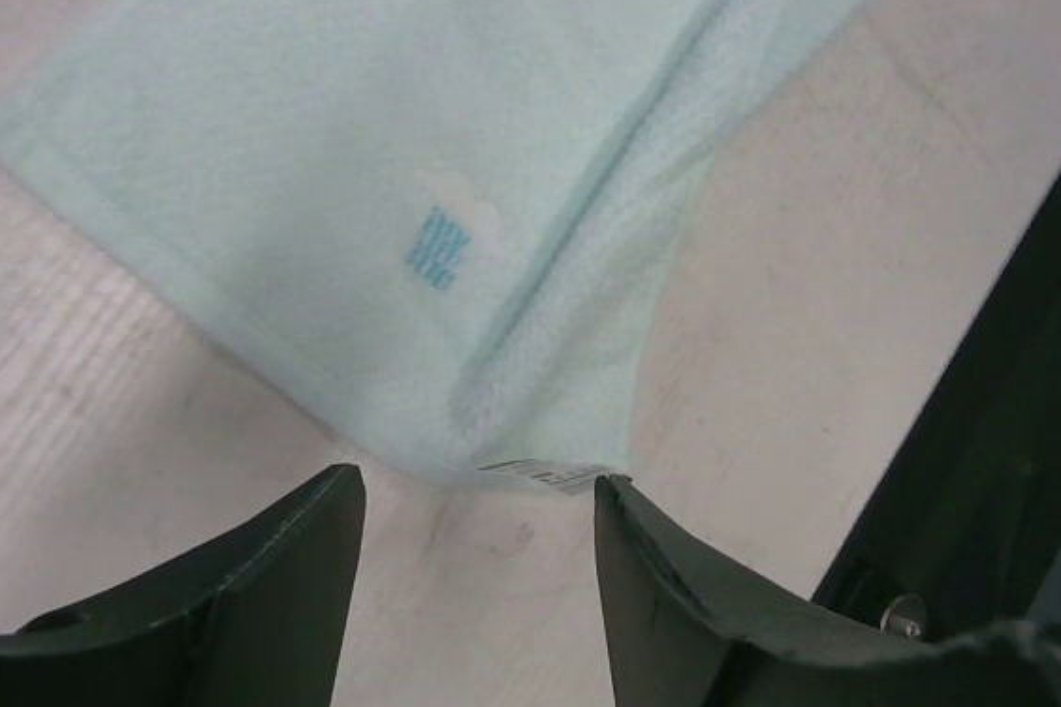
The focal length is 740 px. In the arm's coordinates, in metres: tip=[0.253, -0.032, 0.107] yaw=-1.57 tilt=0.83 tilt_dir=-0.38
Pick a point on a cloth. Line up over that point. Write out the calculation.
Cloth: pixel (405, 168)
Going straight down, the gripper lands at: (373, 419)
Error right in the picture ≈ 0.011 m
Error up in the picture ≈ 0.080 m
Picture right, in the arm's axes = (cos(yaw), sin(yaw)) = (cos(-1.57), sin(-1.57)) = (0.001, -1.000)
Picture up, in the arm's axes = (-sin(yaw), cos(yaw)) = (1.000, 0.001)
Move = error right × picture right + error up × picture up = 0.011 × (0.001, -1.000) + 0.080 × (1.000, 0.001) = (0.080, -0.011) m
New position = tip + move = (0.253, -0.032) + (0.080, -0.011) = (0.333, -0.043) m
Distance to move = √(0.080² + (-0.011)²) = 0.081 m
Lined up before the move (within 0.02 m)? 0.081 ≥ 0.02, so no
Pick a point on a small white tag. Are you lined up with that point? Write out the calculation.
Small white tag: pixel (569, 478)
Going straight down, the gripper lands at: (373, 419)
Error right in the picture ≈ 0.072 m
Error up in the picture ≈ -0.025 m
Picture right, in the arm's axes = (cos(yaw), sin(yaw)) = (cos(-1.57), sin(-1.57)) = (0.001, -1.000)
Picture up, in the arm's axes = (-sin(yaw), cos(yaw)) = (1.000, 0.001)
Move = error right × picture right + error up × picture up = 0.072 × (0.001, -1.000) + (-0.025) × (1.000, 0.001) = (-0.025, -0.072) m
New position = tip + move = (0.253, -0.032) + (-0.025, -0.072) = (0.228, -0.104) m
Distance to move = √((-0.025)² + (-0.072)²) = 0.076 m
Lined up (within 0.02 m)? 0.076 ≥ 0.02, so no
